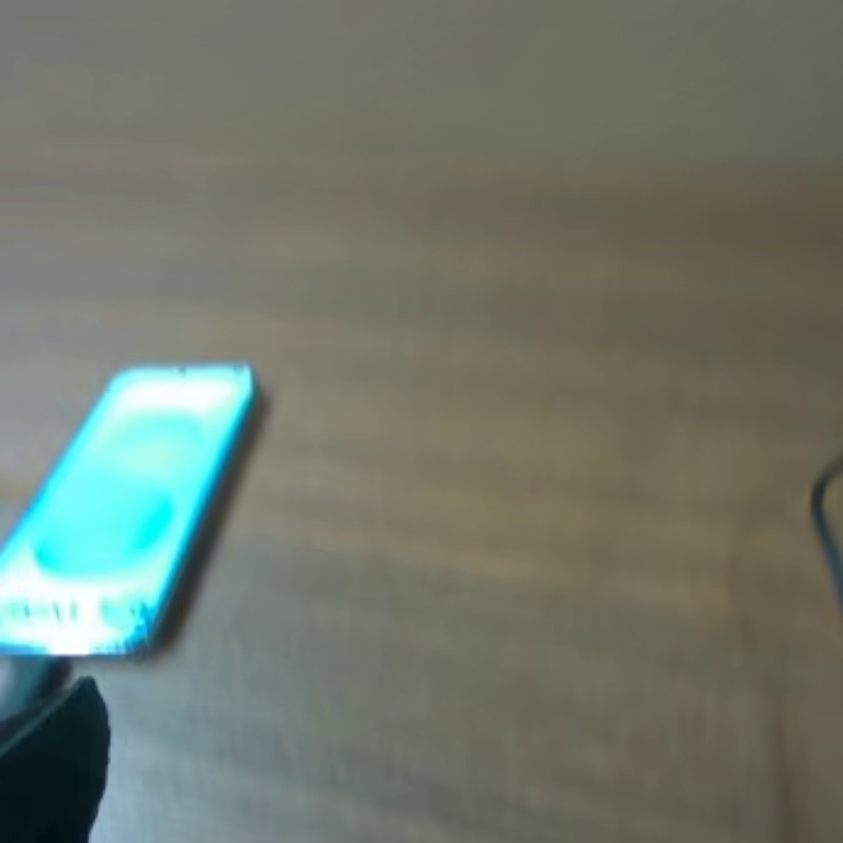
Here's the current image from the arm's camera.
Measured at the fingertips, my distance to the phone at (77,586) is twenty-two centimetres.
